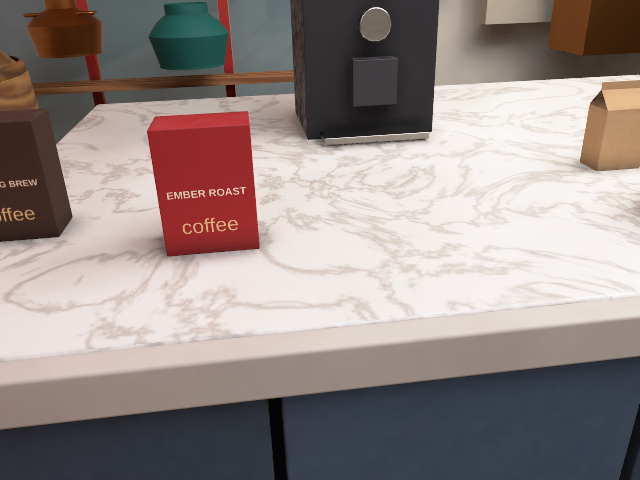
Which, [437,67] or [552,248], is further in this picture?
[437,67]

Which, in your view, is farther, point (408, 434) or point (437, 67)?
point (437, 67)

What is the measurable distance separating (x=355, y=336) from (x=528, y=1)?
8.703 feet

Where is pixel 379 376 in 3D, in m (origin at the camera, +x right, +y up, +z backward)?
(0.065, -0.148, -0.616)

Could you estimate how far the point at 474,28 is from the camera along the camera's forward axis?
2973mm

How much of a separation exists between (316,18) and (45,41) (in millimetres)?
1532

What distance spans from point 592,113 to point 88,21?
200.4 cm

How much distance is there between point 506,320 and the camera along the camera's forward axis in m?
0.63

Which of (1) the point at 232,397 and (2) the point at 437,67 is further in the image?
(2) the point at 437,67

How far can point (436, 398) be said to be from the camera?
0.67 metres

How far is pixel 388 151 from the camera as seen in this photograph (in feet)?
4.02

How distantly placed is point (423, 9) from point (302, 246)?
71.2 cm

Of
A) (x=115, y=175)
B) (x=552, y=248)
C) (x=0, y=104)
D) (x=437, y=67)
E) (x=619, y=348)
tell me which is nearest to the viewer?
(x=619, y=348)

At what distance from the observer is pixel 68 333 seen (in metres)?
0.63

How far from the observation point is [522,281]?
0.70 metres

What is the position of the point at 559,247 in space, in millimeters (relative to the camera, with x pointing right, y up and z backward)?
(332, -10, -787)

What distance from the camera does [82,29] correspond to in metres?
2.27

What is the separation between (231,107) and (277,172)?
64.0cm

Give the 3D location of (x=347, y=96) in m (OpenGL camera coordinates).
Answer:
(0.063, 0.328, -1.296)

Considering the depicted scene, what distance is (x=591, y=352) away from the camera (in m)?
0.64

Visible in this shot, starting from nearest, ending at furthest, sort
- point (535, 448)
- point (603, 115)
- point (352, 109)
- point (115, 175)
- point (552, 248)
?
point (535, 448) → point (552, 248) → point (603, 115) → point (115, 175) → point (352, 109)

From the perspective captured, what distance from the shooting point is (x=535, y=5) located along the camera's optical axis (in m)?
2.75

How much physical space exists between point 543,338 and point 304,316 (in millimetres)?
266
